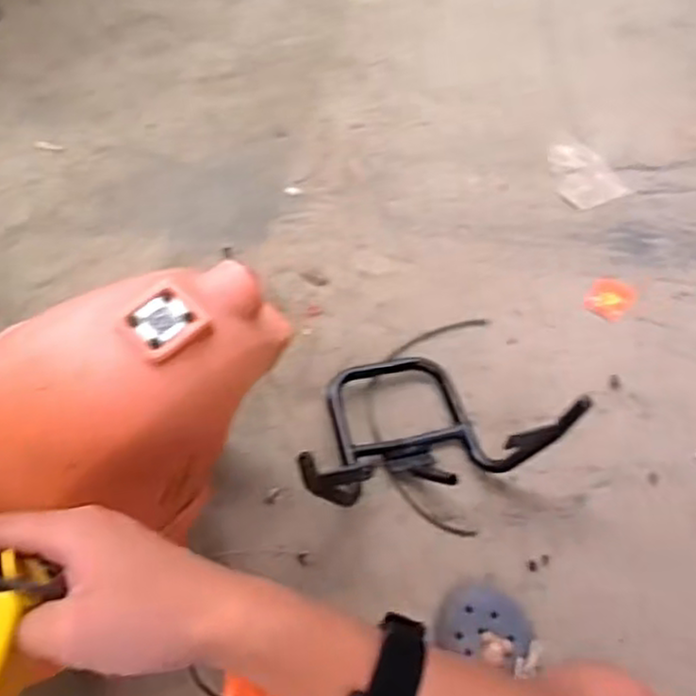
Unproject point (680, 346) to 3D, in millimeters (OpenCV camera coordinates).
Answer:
(468, -2, 1029)

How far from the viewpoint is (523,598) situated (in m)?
0.844

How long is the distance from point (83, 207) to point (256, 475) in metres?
0.538

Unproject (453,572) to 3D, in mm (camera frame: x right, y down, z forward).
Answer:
(123, 264, 857)

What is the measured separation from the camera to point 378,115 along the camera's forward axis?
4.116 feet

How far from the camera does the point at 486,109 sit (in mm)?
1259

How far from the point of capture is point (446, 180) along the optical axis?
3.893 ft

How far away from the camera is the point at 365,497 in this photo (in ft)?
2.958

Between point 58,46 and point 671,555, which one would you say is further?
point 58,46

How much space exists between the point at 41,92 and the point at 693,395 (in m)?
1.158

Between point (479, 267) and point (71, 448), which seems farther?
point (479, 267)

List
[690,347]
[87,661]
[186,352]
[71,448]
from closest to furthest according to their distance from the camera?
[87,661], [71,448], [186,352], [690,347]

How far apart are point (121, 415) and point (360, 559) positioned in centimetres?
41.6

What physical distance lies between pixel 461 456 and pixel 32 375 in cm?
54.3

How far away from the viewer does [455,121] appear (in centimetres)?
124.7

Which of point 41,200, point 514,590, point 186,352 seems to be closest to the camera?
point 186,352

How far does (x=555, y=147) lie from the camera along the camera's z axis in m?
1.227

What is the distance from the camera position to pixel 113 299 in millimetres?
578

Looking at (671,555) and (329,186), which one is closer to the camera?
(671,555)

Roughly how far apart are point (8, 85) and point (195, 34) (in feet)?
1.136

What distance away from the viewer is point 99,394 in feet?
1.807

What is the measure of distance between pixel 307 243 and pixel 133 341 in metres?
0.562

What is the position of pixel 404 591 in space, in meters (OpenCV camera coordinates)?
(0.065, 0.284, 0.851)
